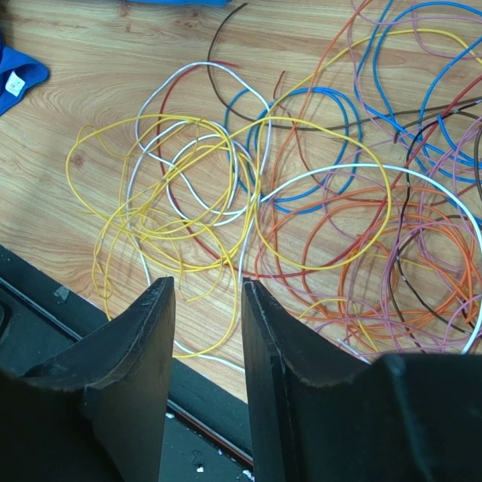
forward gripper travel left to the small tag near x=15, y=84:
357 millimeters
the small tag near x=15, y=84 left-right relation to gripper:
left
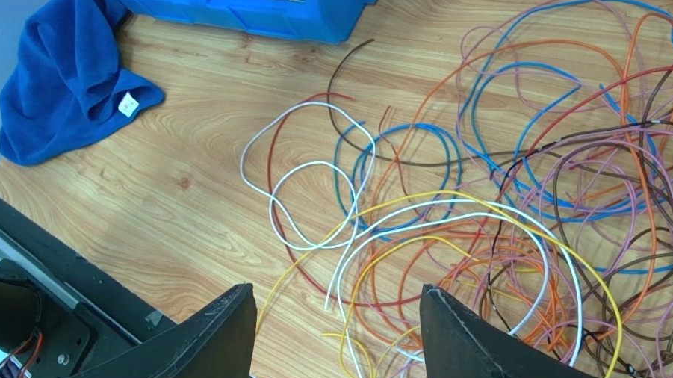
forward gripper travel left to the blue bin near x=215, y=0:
382 millimeters
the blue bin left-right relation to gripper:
left
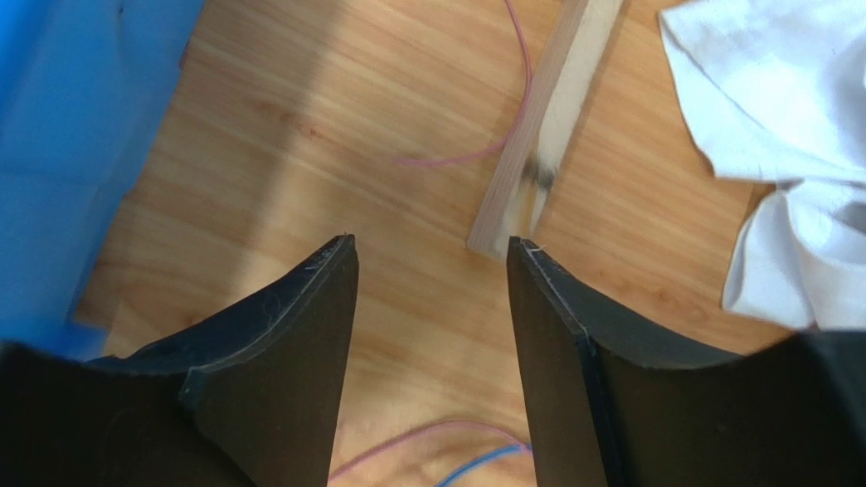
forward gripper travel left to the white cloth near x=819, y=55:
80 millimeters
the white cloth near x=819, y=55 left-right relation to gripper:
right
